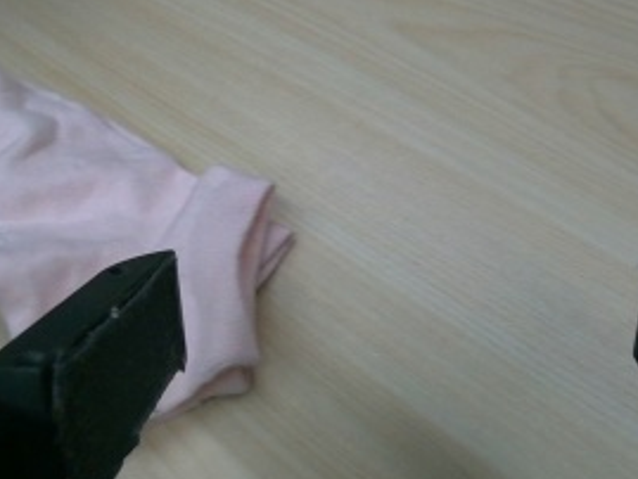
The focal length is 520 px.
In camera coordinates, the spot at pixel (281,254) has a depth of 18.6 cm.
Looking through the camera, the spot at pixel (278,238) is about 18.7 cm away.
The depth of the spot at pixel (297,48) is 23.7 cm.
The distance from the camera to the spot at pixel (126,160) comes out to 21.8 cm.
